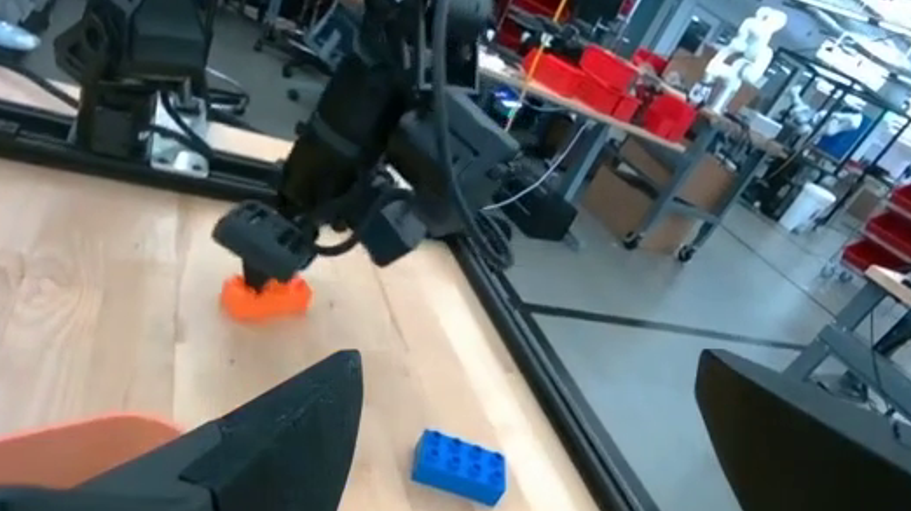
With the gripper as reference, the blue block at pixel (459,466) sits to the left.
Aligning the fingers with the blue block at pixel (459,466), as seen in the wrist camera, takes a vertical move of 201 mm down.
